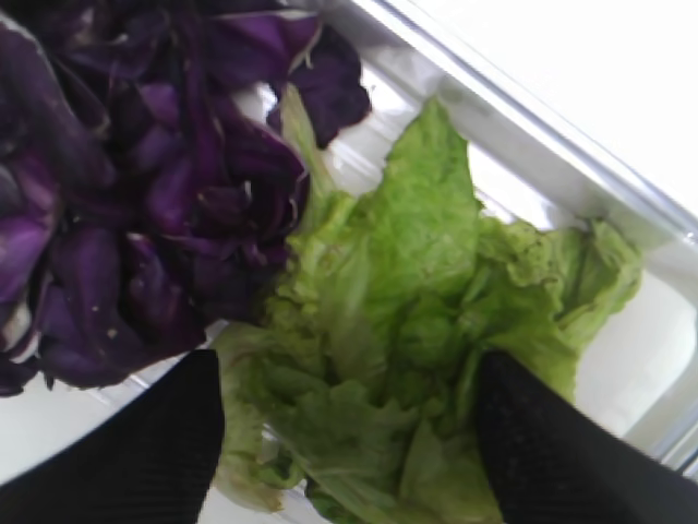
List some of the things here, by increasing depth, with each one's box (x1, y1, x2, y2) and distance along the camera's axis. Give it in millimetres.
- purple cabbage: [0, 0, 370, 396], 128 mm
- metal tray: [68, 0, 698, 524], 147 mm

